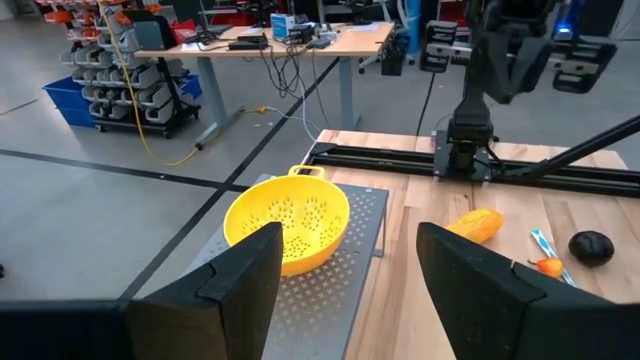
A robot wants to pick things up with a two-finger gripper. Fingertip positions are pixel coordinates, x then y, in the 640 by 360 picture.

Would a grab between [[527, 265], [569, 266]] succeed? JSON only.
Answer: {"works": true}

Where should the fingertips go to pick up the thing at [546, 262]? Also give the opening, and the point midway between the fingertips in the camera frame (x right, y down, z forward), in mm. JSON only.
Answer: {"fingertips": [[529, 273], [564, 262]], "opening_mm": 69, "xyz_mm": [376, 142, 536]}

